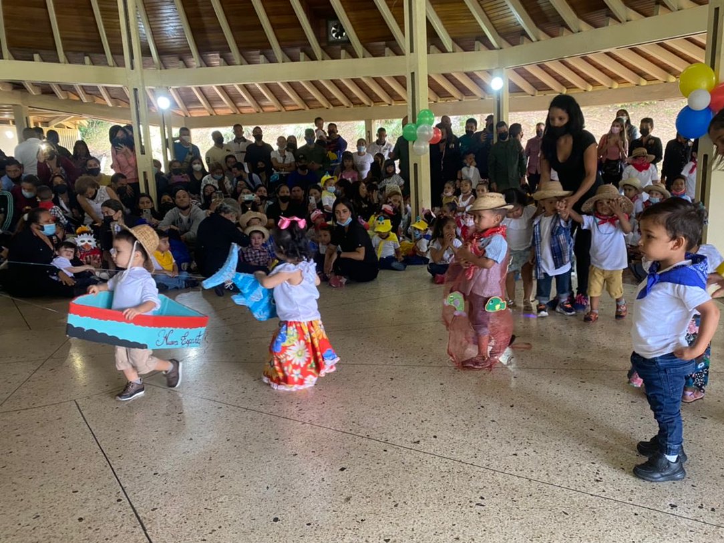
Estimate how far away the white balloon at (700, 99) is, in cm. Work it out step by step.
Edge pixels: (686, 99), (710, 99)
Real span ≈ 21.2 cm
Span in pixels = 710 - 686 = 24 px
Focal length ≈ 580 px
Depth = focal length * real span / span in pixels = 580 * 21.2 / 24 = 512.3 cm
